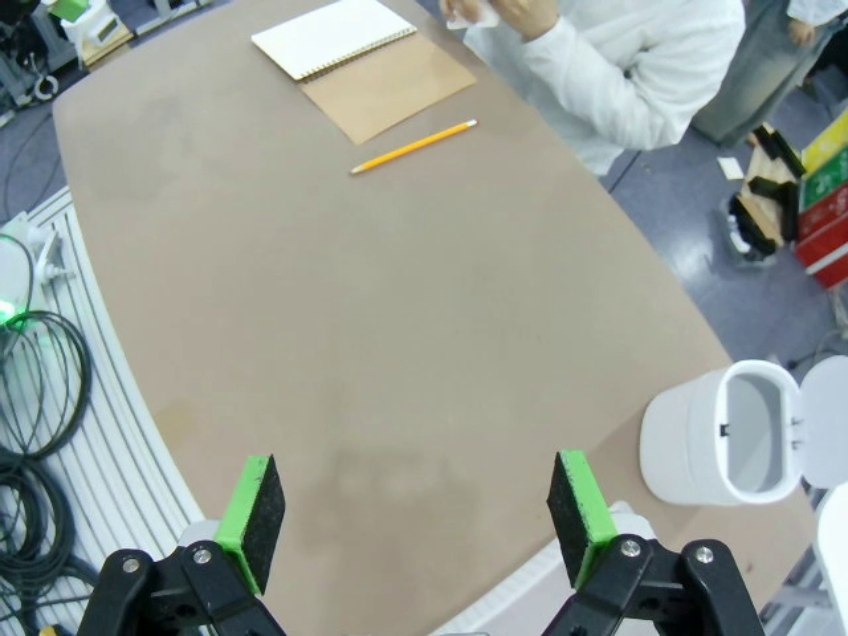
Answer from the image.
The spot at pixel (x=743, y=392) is 81 millimeters above the tabletop.
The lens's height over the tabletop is 471 millimeters.
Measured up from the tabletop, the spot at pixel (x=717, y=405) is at 135 millimeters.
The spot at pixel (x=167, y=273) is 0 millimeters above the tabletop.
